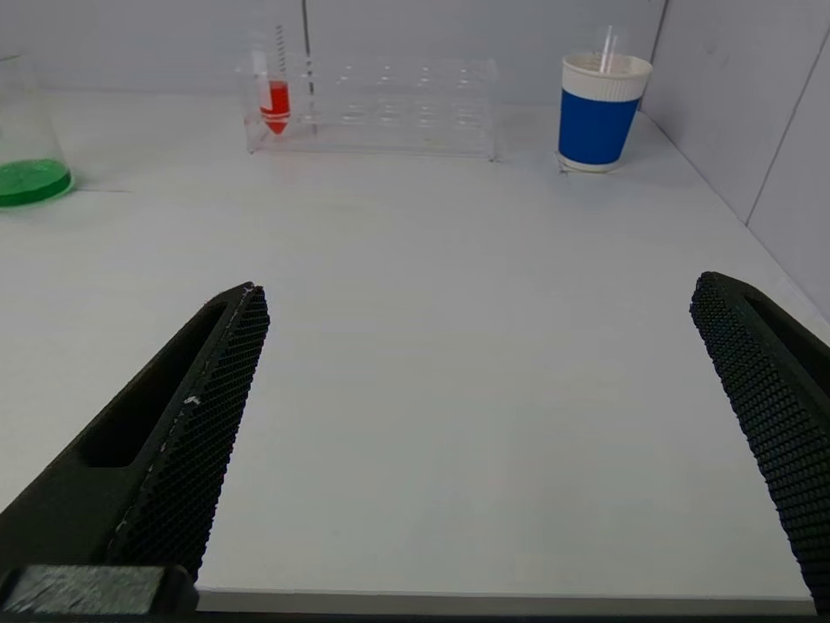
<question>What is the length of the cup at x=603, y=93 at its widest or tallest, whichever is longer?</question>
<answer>About 8.8 centimeters.</answer>
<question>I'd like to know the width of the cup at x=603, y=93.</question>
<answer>roughly 6.3 centimeters</answer>
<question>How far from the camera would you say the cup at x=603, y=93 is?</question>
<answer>Approximately 46.7 centimeters.</answer>
